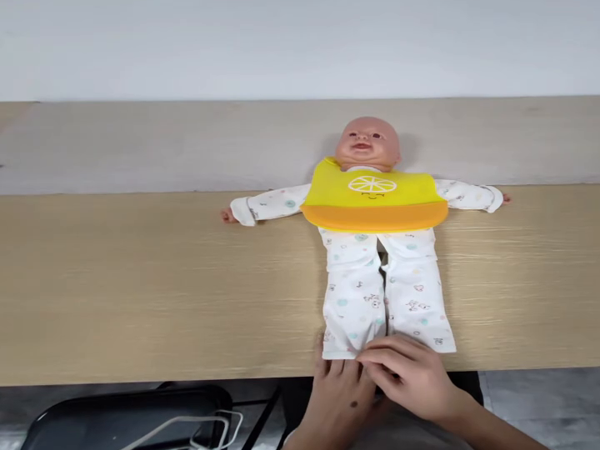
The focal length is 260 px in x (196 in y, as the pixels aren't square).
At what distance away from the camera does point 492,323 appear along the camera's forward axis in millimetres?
284

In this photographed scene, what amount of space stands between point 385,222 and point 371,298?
137 millimetres

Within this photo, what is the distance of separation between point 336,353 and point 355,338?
1.18 inches

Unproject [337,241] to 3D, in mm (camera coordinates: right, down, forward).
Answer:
(51, 30, 359)

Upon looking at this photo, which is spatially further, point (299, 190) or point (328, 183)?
point (299, 190)

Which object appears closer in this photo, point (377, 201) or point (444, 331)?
point (444, 331)

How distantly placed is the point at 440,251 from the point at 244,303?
32.1cm

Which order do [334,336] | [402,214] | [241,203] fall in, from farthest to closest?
1. [241,203]
2. [402,214]
3. [334,336]

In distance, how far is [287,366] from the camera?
333mm

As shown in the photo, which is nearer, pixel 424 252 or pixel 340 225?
pixel 424 252

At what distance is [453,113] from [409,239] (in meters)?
0.51

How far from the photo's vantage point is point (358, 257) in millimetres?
336

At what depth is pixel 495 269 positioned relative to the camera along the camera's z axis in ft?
1.10

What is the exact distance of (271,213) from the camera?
1.560ft

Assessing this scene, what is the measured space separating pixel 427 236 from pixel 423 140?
0.36 metres

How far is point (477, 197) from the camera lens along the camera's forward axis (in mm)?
386

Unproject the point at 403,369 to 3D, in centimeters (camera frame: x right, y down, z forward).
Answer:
(9.5, 18.4, 21.7)

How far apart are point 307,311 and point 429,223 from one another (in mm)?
244

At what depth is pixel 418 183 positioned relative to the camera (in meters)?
0.39

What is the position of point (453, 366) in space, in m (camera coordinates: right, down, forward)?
(0.189, 0.238, 0.271)

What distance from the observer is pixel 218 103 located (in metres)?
0.84

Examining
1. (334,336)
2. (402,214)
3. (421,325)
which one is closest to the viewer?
(421,325)

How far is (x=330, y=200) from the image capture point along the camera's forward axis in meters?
0.39
